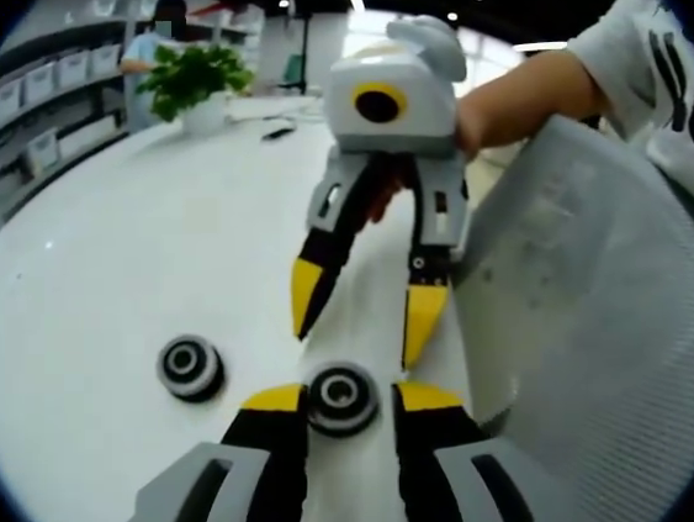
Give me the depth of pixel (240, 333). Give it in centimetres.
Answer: around 17 centimetres
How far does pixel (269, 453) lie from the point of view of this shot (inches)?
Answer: around 2 inches
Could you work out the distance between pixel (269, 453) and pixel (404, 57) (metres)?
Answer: around 0.17 metres
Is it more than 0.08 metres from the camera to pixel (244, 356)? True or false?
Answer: true
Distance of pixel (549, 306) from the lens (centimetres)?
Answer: around 16 centimetres
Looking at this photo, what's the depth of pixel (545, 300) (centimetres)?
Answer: around 17 centimetres
